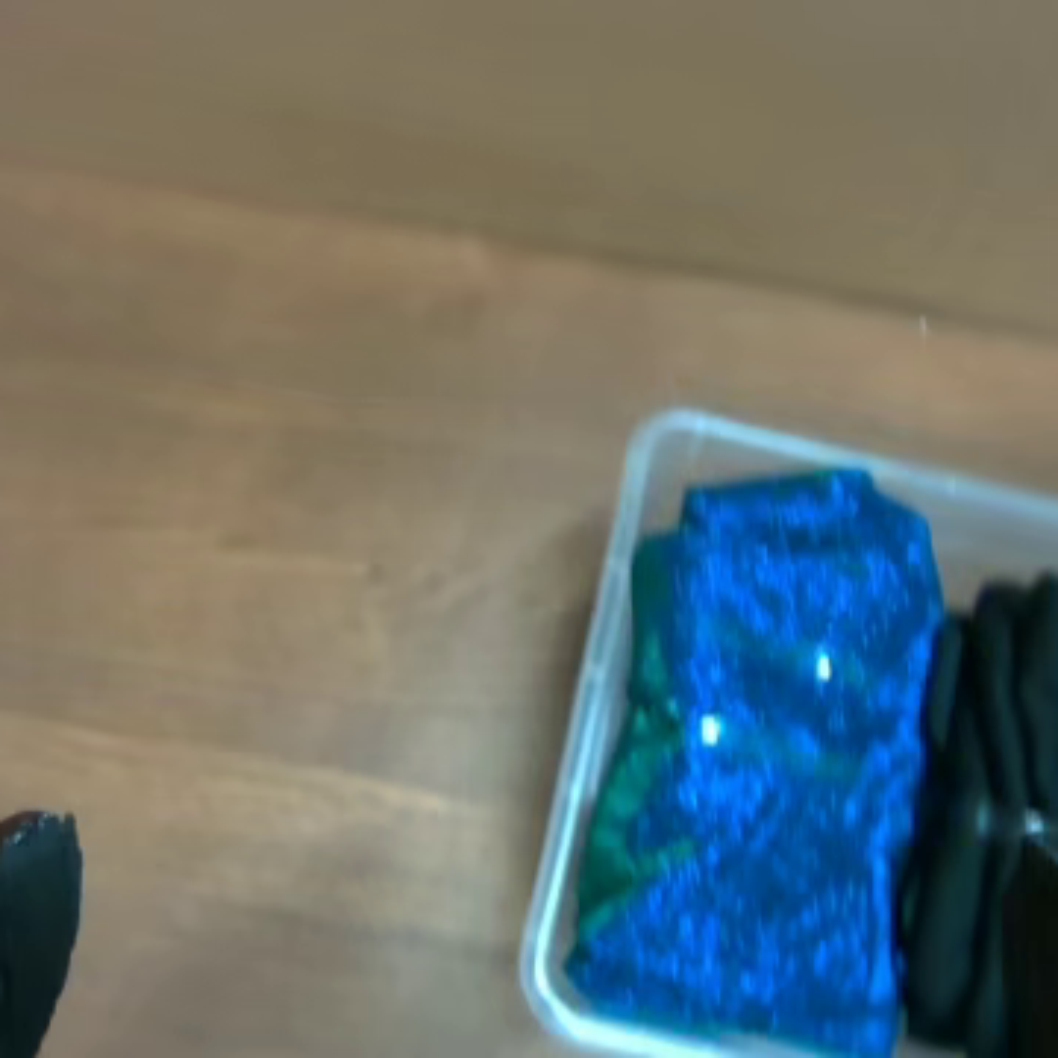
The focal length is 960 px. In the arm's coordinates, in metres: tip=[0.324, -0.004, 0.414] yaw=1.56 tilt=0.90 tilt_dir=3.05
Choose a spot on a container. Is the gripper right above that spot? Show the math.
Container: pixel (586, 733)
Spot straight below the gripper: (445, 962)
Gap right in the image ≈ 0.051 m
Gap up in the image ≈ 0.086 m
Image right, in the arm's axes = (cos(yaw), sin(yaw)) = (cos(1.56), sin(1.56)) = (0.011, 1.000)
Image up, in the arm's axes = (-sin(yaw), cos(yaw)) = (-1.000, 0.011)
Move = gap right × image right + gap up × image up = 0.051 × (0.011, 1.000) + 0.086 × (-1.000, 0.011) = (-0.085, 0.052) m
Target = tip + move = (0.324, -0.004) + (-0.085, 0.052) = (0.239, 0.048) m
Distance to move = √((-0.085)² + 0.052²) = 0.100 m
Lined up (within 0.02 m)? 0.100 ≥ 0.02, so no
